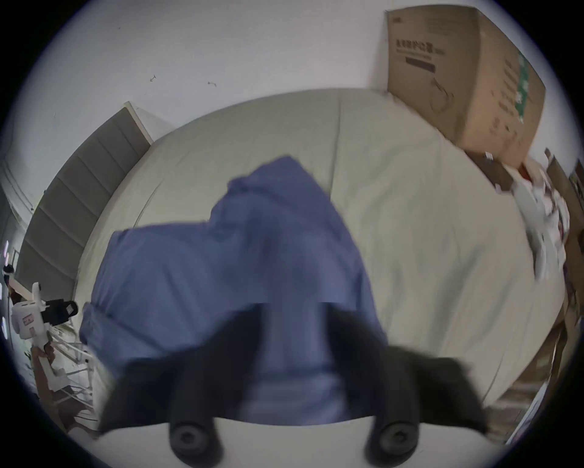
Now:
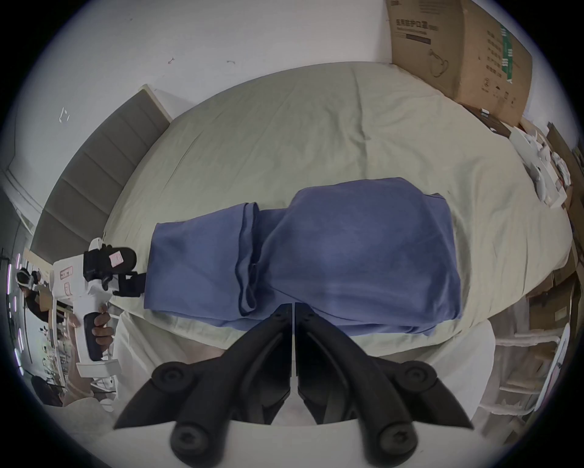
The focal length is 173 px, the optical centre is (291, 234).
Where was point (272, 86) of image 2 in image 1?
[244, 123]
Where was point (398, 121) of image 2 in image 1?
[379, 204]
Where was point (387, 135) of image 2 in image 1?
[356, 238]
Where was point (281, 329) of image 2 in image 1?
on the gripper
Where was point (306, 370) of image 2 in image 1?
on the gripper
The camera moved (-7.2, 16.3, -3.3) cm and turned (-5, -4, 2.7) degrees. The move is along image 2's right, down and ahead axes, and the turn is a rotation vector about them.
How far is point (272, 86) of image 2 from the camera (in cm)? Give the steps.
Same point in image 1: (244, 123)
Lens distortion: too large to triangulate
Depth: about 52.7 cm
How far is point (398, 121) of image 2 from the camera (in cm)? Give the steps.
Same point in image 1: (379, 204)
Lens distortion: too large to triangulate
Depth: about 26.9 cm
